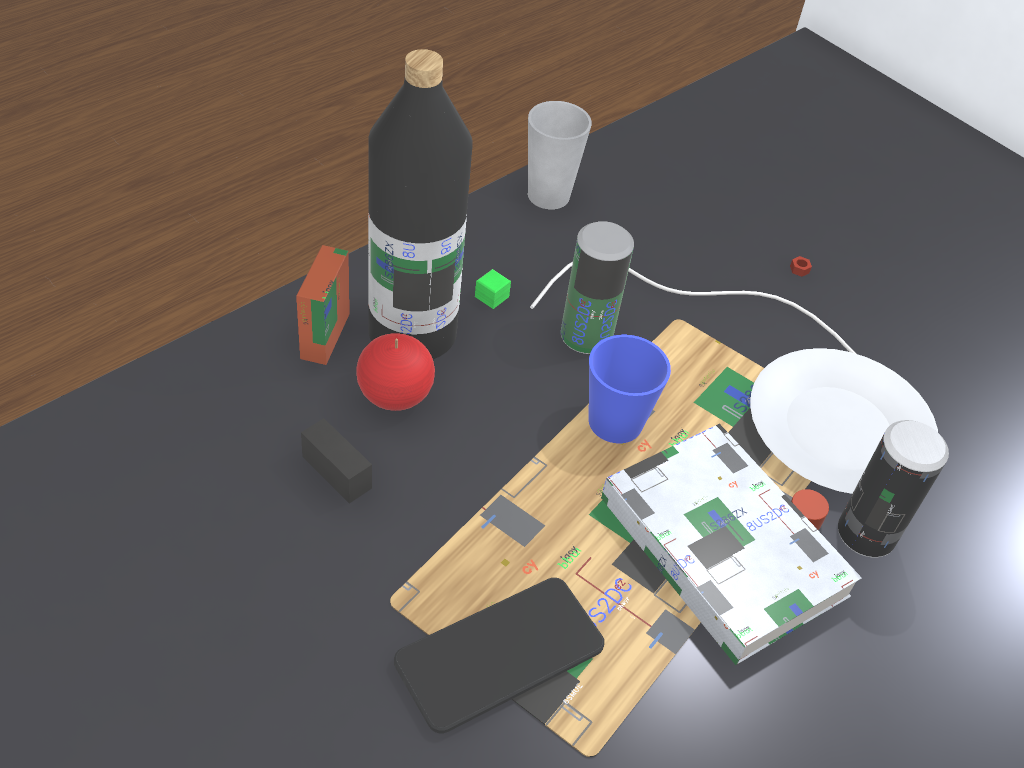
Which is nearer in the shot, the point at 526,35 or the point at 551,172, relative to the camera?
the point at 551,172

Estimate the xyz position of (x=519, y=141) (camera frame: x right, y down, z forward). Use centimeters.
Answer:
(1.5, -48.9, 237.1)

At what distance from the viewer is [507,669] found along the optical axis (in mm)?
923

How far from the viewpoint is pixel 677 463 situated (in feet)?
3.438

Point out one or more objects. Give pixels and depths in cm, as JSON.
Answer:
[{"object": "phone", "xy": [497, 654], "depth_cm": 93.1}, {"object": "box", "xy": [323, 304], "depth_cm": 106.6}]

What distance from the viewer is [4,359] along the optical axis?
1.872m

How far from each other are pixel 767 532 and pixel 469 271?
1.394ft

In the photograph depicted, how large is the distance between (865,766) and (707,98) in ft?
2.860

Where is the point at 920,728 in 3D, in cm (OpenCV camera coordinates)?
(32.5, 27.4, 93.4)

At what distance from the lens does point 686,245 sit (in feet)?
4.241

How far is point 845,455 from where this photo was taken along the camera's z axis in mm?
1107

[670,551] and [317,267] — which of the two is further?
[317,267]

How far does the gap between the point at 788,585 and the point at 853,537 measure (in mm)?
94

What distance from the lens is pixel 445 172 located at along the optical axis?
974 mm

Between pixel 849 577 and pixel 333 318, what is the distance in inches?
20.50

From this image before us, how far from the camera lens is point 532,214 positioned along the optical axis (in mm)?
1303

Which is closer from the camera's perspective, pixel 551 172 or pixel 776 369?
pixel 776 369

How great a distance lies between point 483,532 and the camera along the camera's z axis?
1016 millimetres
